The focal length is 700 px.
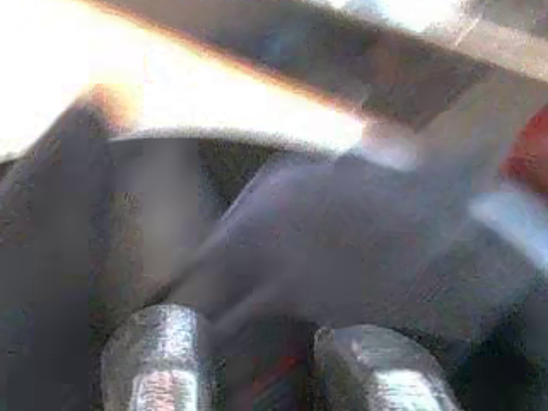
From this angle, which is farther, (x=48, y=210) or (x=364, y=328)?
(x=48, y=210)

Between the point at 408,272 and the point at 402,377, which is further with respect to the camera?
the point at 408,272

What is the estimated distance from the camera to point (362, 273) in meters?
0.104

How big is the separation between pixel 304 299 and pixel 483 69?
0.414 metres

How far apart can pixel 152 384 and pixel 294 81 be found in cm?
54.8

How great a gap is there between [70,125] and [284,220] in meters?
0.042

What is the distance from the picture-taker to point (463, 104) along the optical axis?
0.500m

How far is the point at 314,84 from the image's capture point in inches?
23.14

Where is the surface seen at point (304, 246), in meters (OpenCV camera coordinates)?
(0.004, 0.006, 0.105)

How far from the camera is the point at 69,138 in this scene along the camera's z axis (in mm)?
117

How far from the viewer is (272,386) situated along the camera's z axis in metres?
0.093

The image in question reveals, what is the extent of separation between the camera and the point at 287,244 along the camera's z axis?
0.343 feet

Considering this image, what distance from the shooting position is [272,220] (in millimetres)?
107

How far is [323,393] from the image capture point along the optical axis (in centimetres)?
8.6

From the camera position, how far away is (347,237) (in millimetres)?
106

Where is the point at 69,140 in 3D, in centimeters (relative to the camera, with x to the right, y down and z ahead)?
(-3.5, -1.1, 11.7)

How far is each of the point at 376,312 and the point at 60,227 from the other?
0.051 meters

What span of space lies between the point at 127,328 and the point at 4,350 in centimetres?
3.0

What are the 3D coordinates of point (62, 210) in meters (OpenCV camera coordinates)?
(-0.034, 0.001, 0.111)

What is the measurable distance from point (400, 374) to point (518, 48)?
0.450m
